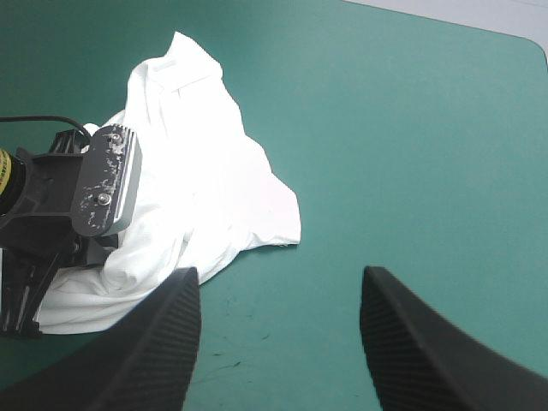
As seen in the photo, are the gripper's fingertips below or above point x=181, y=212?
Below
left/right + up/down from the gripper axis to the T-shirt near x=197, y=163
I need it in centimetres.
8.5 cm to the left, 6.7 cm down
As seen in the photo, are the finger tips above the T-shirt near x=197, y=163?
No
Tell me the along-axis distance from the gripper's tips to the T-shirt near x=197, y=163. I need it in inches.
About 13.3 in
